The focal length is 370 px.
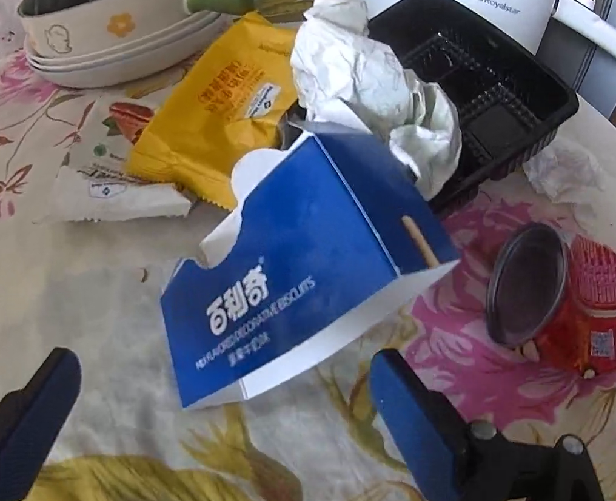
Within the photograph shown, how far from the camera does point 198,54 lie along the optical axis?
25.1 cm

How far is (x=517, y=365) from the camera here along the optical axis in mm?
141

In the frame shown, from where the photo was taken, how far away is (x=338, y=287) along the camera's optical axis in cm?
8.4

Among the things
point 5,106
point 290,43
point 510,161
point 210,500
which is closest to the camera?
point 210,500

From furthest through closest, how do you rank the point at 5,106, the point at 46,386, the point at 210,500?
the point at 5,106 > the point at 210,500 > the point at 46,386

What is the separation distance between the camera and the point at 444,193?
13.5 cm

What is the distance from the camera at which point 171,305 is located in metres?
0.128

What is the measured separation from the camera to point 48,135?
0.627 feet

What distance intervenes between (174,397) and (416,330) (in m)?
0.099

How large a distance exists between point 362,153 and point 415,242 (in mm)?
30

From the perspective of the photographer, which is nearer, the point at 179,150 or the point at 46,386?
the point at 46,386

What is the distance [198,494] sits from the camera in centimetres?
10.3

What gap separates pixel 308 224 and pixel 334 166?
1.6 cm

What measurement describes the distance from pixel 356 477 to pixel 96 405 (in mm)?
99

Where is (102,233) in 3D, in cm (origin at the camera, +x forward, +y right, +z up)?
(15.5, -9.6, 0.8)

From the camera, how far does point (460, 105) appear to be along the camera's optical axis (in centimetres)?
17.0

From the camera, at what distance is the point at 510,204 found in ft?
0.641

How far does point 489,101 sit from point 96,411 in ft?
0.745

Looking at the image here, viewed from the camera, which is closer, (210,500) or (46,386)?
(46,386)

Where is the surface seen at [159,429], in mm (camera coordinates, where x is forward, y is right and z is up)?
(114, -50, -64)

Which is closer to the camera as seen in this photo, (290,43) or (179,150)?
(179,150)

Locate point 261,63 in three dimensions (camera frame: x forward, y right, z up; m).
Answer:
(0.178, -0.020, 0.098)

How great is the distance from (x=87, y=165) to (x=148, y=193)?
0.048m
